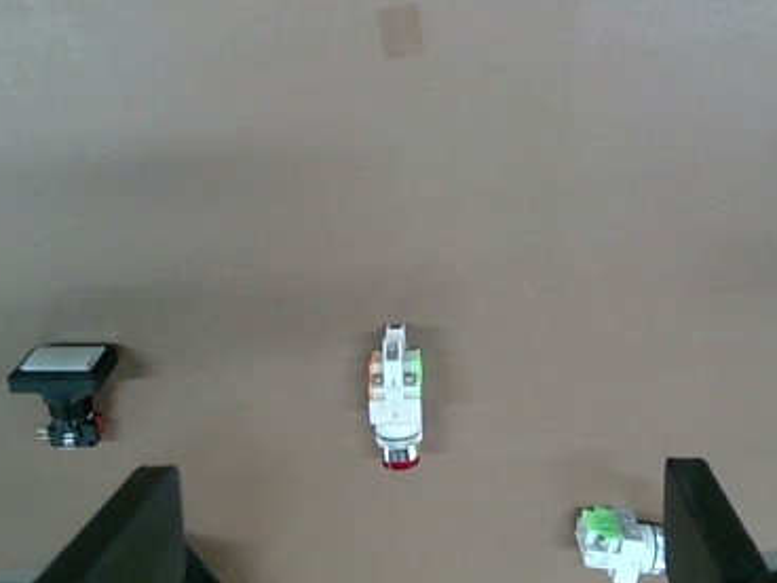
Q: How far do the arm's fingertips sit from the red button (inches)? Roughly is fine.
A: 13 inches.
